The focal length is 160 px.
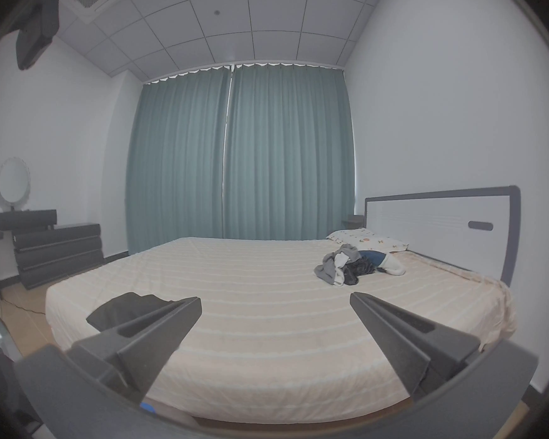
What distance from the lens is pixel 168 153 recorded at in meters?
1.91

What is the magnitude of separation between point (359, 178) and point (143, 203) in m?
2.96

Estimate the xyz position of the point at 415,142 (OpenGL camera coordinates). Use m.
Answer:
(1.057, 0.572, -0.911)

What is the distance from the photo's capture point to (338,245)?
135.9 centimetres

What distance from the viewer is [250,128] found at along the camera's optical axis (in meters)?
1.91

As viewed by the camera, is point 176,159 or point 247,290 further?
point 176,159

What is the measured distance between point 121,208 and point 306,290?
9.001 feet

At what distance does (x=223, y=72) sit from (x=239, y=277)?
8.980 ft

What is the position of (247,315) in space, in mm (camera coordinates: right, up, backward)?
(-84, -300, -464)

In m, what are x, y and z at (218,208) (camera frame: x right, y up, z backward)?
(-0.707, 0.142, -1.975)

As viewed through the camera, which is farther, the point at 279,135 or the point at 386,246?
the point at 279,135

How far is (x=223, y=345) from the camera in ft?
1.08

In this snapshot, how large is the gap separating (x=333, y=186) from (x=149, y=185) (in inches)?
99.35

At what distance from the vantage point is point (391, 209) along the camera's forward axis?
1.24 m

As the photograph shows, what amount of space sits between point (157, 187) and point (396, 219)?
2.80 metres

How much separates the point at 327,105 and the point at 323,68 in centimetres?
70.3

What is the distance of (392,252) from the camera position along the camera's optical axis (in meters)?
1.02

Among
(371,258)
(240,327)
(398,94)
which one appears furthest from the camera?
(398,94)

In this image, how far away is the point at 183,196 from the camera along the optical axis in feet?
6.44

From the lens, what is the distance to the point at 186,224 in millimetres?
1993

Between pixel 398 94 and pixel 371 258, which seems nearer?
pixel 371 258

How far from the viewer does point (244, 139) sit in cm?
191.5

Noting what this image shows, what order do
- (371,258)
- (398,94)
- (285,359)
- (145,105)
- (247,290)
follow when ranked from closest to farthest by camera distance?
(285,359), (247,290), (371,258), (398,94), (145,105)
